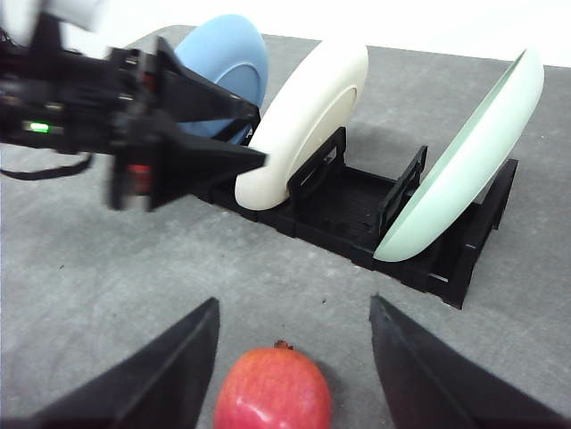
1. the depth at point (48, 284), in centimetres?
Roughly 43.4cm
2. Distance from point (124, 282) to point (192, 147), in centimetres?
Roughly 22.9cm
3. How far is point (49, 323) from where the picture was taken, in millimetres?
Roughly 397mm
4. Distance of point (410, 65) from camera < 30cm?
No
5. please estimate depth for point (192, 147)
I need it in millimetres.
Roughly 254mm
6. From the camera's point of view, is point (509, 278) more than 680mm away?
No
